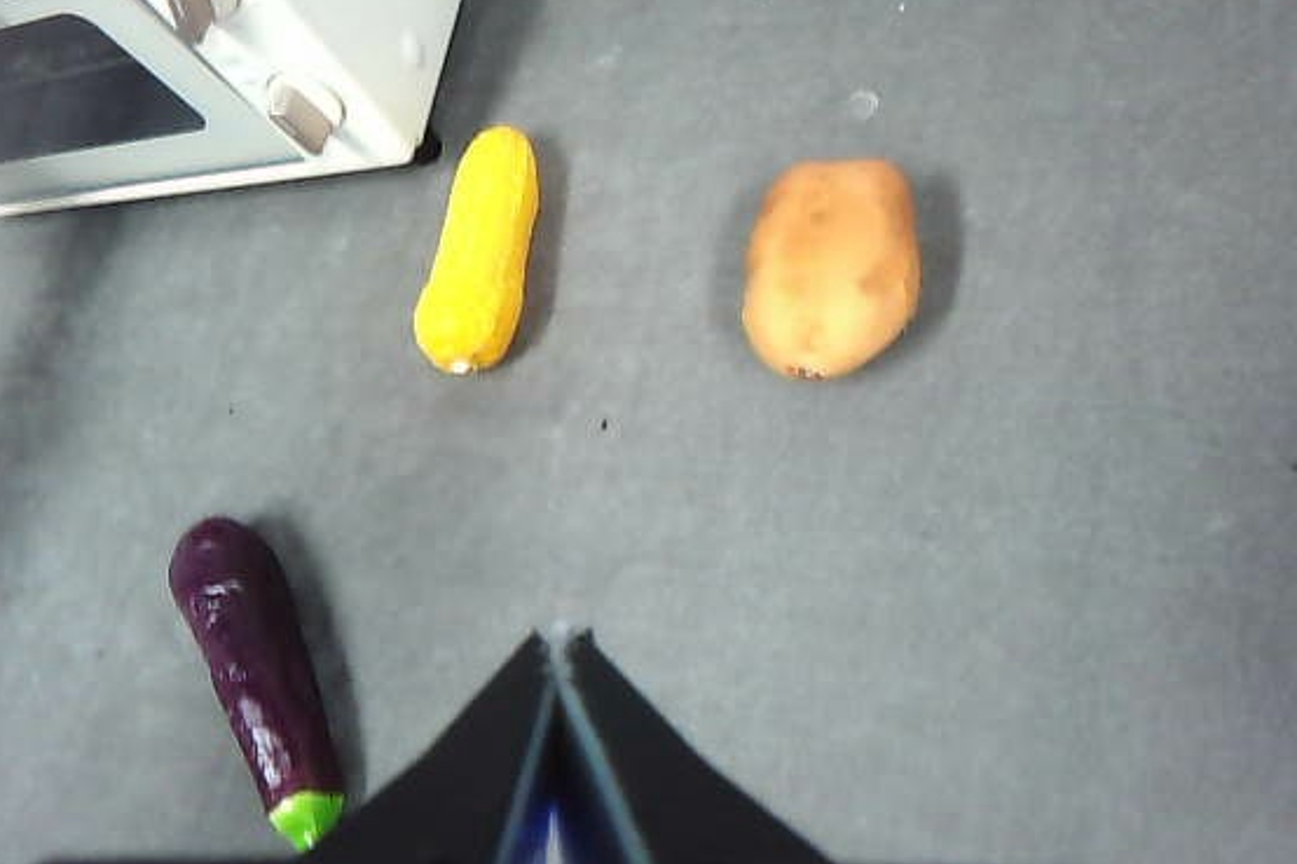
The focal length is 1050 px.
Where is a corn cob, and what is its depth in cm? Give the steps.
Location: (481, 247)
Opposite edges: (440, 238), (528, 264)
Size in pixels = √((528 - 440)² + (264 - 238)²) = 92 px
Real size ≈ 4.2 cm
Distance from the camera = focal length × real size / size in pixels = 1050 × 4.2 / 92 = 47.9 cm
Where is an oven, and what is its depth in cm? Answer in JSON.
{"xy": [129, 36], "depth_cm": 47.7}
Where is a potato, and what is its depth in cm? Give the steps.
Location: (829, 268)
Opposite edges: (831, 162), (831, 378)
Size in pixels = 378 - 162 = 216 px
Real size ≈ 8.2 cm
Distance from the camera = focal length × real size / size in pixels = 1050 × 8.2 / 216 = 39.9 cm
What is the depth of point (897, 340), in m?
0.417
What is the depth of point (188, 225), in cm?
62.7
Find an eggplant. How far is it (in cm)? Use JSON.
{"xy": [256, 680], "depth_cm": 43.7}
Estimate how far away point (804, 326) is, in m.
0.382
